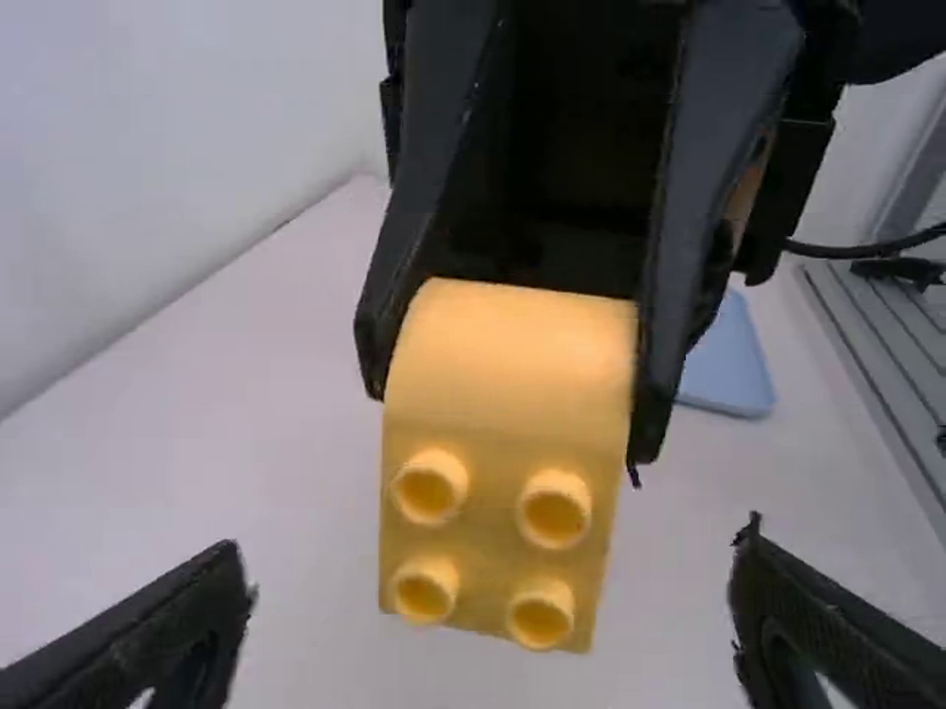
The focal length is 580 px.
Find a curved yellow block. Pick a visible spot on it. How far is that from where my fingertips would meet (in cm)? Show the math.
Where the fingertips would meet: pixel (488, 569), depth ≈ 9.5 cm
Curved yellow block: pixel (510, 371), depth ≈ 7.6 cm
Forward = object depth − fingertip depth = 7.6 − 9.5 = -1.9 cm
Right of the fingertips ≈ 0.3 cm
Down from the fingertips ≈ -3.3 cm
Distance = √(forward² + right² + down²) = √((-1.9)² + 0.3² + (-3.3)²) = 3.8 cm
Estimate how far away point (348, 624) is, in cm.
31.1
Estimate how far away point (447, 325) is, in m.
0.080
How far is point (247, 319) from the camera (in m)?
0.547
